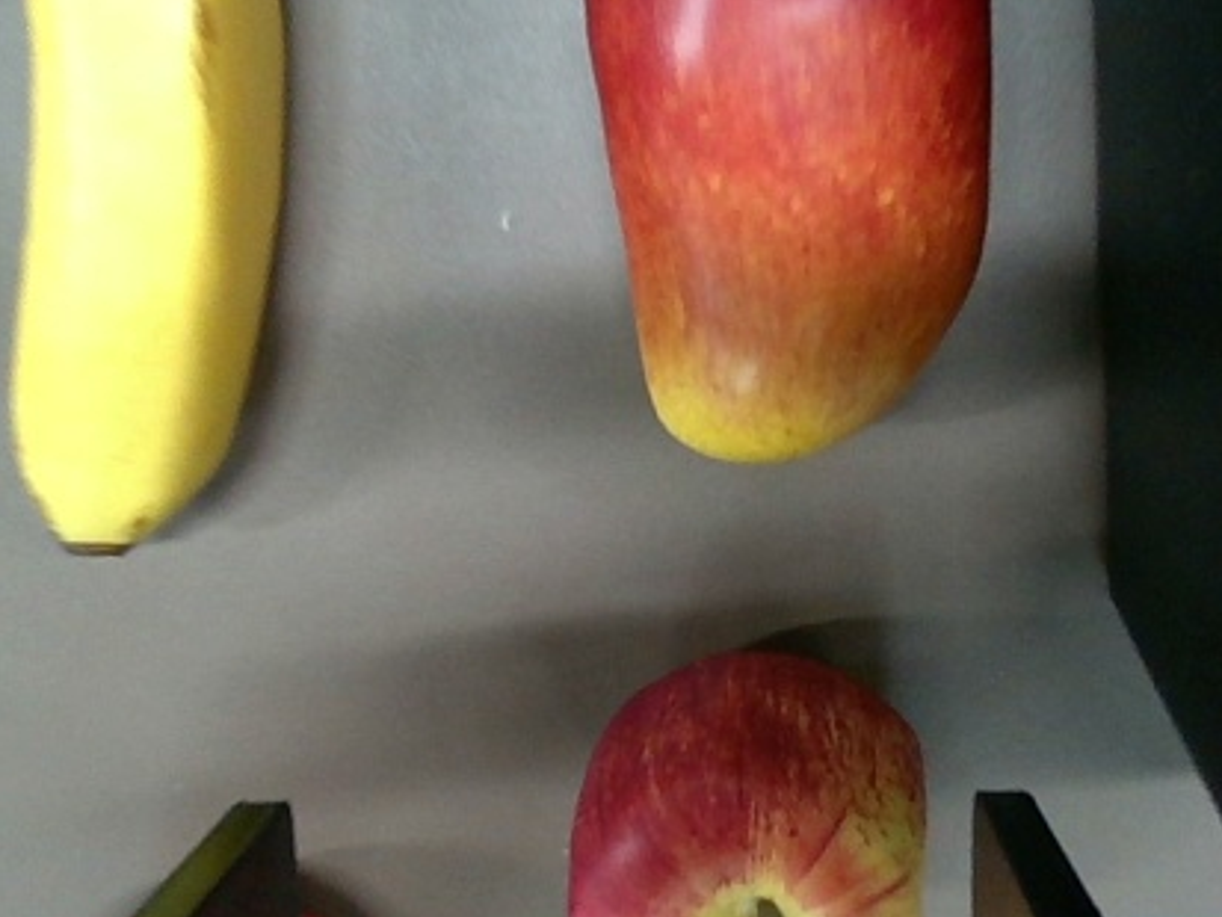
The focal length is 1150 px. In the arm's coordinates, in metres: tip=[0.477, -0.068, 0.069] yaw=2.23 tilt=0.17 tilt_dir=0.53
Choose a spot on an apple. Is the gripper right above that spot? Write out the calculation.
Apple: at (753, 797)
Going straight down, the gripper lands at: (671, 595)
Error right in the image: about 0.016 m
Error up in the image: about -0.014 m
Image right, in the arm's axes = (cos(yaw), sin(yaw)) = (cos(2.23), sin(2.23)) = (-0.612, 0.790)
Image up, in the arm's axes = (-sin(yaw), cos(yaw)) = (-0.790, -0.612)
Move = error right * image right + error up * image up = 0.016 * (-0.612, 0.790) + (-0.014) * (-0.790, -0.612) = (0.001, 0.021) m
Target = tip + move = (0.477, -0.068) + (0.001, 0.021) = (0.478, -0.047) m
Length of the move = sqrt(0.001^2 + 0.021^2) = 0.021 m
Lined up (within 0.02 m)? 0.021 >= 0.02, so no
